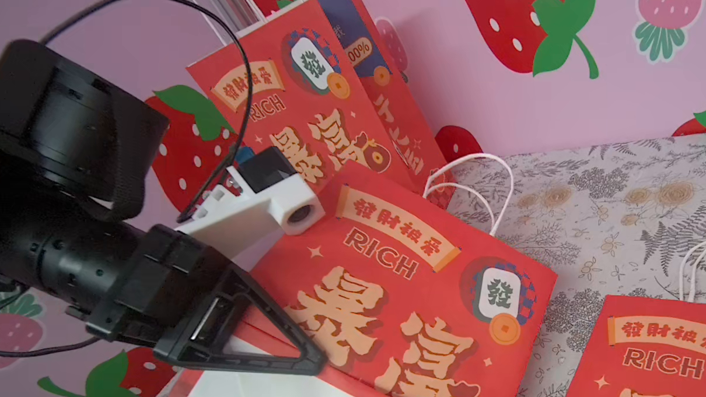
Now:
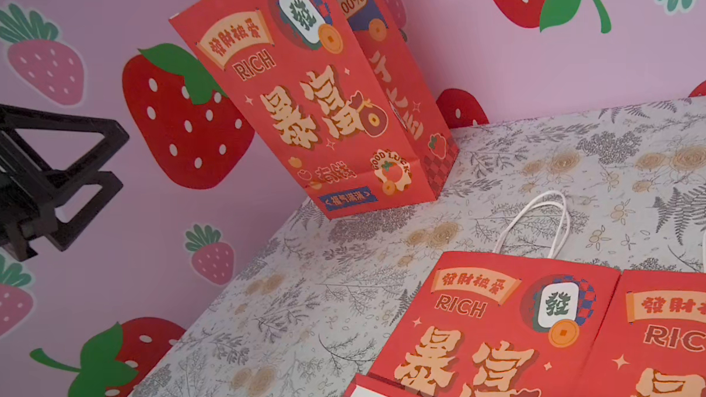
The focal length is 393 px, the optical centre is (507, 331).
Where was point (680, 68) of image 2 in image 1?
[663, 110]
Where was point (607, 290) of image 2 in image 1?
[594, 316]
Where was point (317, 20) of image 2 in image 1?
[326, 69]
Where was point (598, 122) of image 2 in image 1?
[588, 158]
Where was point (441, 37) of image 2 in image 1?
[440, 79]
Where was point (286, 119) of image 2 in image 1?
[294, 157]
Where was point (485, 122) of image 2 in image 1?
[481, 156]
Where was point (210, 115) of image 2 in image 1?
[218, 150]
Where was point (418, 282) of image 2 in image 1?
hidden
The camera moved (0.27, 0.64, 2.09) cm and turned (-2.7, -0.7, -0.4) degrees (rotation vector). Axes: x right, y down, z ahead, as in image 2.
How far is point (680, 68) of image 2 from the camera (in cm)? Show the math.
Match in image 1: (663, 110)
Lens distortion: small, but non-square pixels can throw off triangulation
Depth by eye: about 45.9 cm
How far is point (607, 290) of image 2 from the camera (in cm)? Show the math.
Match in image 1: (594, 316)
Lens distortion: small
Corrected for the turn = (594, 316) rotated by (2.7, 0.7, 0.4) degrees = (599, 298)
Disparity in x = 599 - 607 = -8 px, too small to triangulate
Depth by eye: about 34.4 cm
